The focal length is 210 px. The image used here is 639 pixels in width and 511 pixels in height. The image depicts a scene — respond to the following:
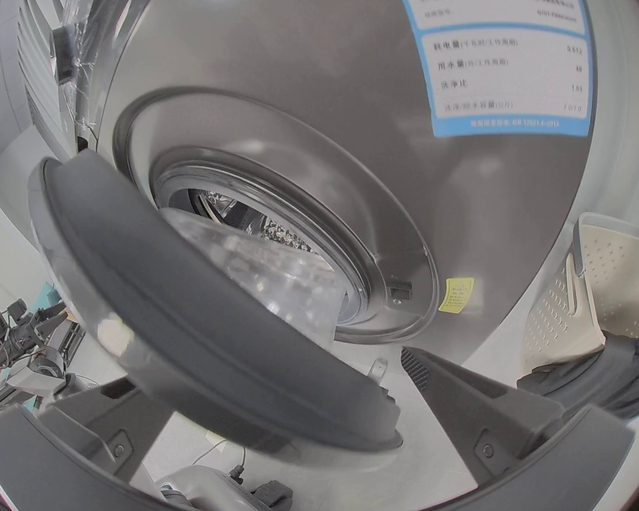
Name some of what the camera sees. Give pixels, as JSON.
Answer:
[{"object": "laundry basket", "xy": [623, 274]}]

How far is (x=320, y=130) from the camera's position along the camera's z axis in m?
0.083

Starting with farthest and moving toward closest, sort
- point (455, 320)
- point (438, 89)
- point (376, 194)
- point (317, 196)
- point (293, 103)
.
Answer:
point (455, 320) → point (317, 196) → point (376, 194) → point (293, 103) → point (438, 89)

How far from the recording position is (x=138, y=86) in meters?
0.079

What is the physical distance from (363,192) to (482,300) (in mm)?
123

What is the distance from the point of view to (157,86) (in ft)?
0.258

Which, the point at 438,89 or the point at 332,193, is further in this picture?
the point at 332,193

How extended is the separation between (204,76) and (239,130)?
0.114 ft

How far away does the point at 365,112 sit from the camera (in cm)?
7.0

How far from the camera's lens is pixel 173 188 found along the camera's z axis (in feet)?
0.583

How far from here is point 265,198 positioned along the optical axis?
0.144 metres

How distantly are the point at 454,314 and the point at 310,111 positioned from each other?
18.7 cm

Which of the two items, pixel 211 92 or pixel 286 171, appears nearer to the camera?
pixel 211 92

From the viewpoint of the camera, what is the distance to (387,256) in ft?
0.479

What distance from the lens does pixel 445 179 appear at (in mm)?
79

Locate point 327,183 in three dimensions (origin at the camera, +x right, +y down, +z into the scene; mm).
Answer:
(5, -40, 112)

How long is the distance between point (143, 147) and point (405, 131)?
22.5 cm

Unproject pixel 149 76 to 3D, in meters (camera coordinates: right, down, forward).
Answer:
(-0.098, -0.106, 0.072)
